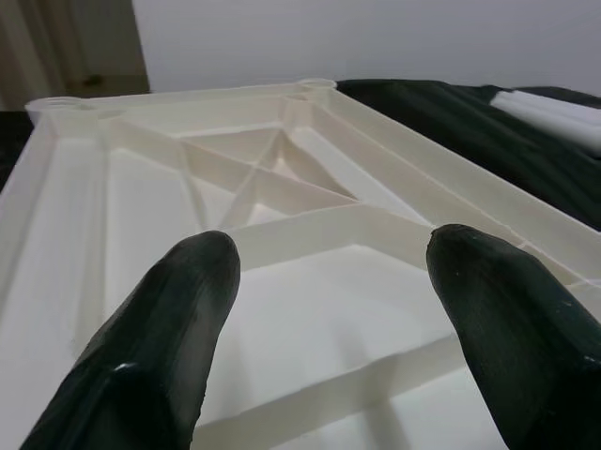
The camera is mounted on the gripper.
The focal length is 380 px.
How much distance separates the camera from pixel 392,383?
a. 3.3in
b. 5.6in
b
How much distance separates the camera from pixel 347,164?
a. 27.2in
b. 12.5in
b
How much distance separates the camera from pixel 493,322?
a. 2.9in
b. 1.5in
a
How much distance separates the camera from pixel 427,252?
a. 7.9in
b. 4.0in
b
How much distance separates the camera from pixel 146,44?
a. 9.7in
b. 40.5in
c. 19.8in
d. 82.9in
c
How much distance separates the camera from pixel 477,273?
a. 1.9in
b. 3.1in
b
